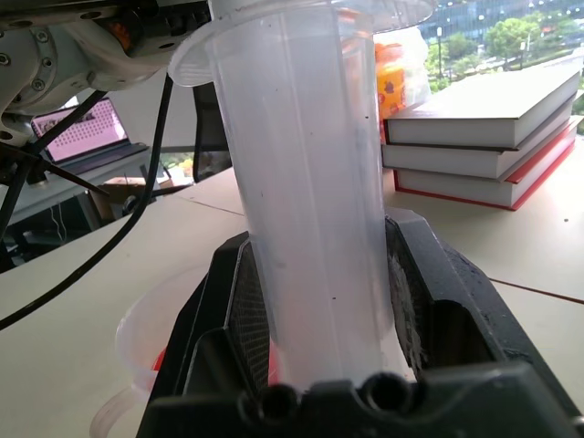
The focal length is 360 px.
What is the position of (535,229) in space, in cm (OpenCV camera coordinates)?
(25.9, 1.1, 37.2)

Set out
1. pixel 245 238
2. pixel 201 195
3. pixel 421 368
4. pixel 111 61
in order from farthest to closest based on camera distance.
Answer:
pixel 201 195 > pixel 111 61 > pixel 245 238 > pixel 421 368

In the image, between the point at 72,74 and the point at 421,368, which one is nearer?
the point at 421,368

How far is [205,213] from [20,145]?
1.257ft

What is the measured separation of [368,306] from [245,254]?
1.29 inches

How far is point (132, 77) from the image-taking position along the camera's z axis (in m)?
0.191

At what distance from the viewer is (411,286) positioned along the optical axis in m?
0.070

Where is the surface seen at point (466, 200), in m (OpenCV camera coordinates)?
(0.217, -0.023, 0.431)

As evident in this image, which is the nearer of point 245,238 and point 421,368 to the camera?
point 421,368

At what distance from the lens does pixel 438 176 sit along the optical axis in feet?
1.414

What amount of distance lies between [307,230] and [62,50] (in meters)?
0.168

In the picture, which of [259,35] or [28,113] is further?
[28,113]

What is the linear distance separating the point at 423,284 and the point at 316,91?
0.144ft

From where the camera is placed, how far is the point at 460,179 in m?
0.415

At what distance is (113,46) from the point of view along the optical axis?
0.164 m

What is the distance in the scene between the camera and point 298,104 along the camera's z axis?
0.246 ft

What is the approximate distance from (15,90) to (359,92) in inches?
7.24

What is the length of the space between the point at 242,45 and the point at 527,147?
41.4 cm

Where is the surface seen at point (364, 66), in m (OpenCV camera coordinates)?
(0.017, -0.033, 0.078)

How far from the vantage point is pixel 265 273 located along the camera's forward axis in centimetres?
8.9

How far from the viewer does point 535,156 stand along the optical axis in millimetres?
402

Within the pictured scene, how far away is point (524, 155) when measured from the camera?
1.281 ft

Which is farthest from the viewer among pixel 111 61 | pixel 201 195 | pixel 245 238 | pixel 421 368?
pixel 201 195
